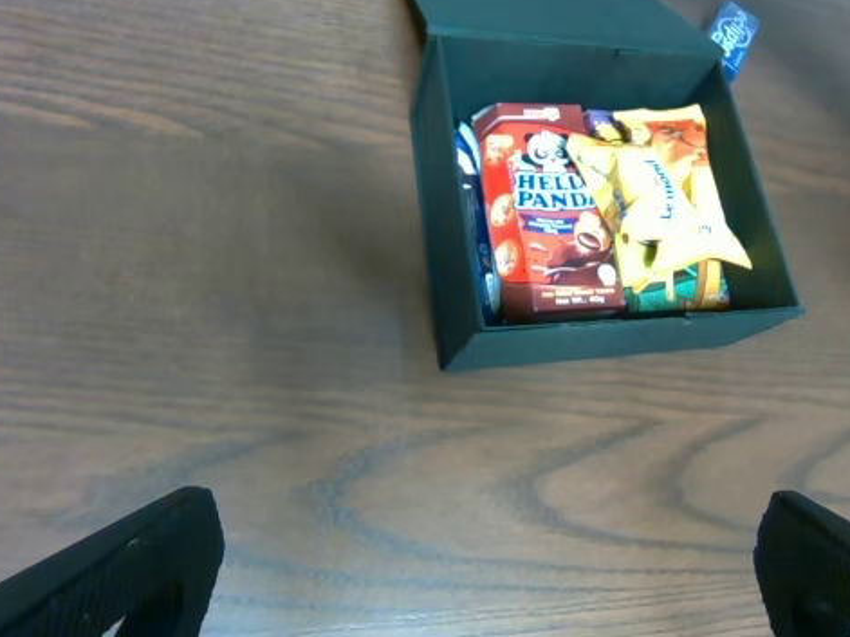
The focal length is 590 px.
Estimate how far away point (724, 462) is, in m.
0.381
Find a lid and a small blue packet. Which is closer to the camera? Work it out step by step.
Lid: pixel (614, 17), depth ≈ 39.8 cm
Small blue packet: pixel (735, 26), depth ≈ 49.0 cm
Comparison: 39.8 < 49.0
Closer: lid
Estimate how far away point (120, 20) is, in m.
0.371
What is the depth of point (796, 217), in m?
0.469
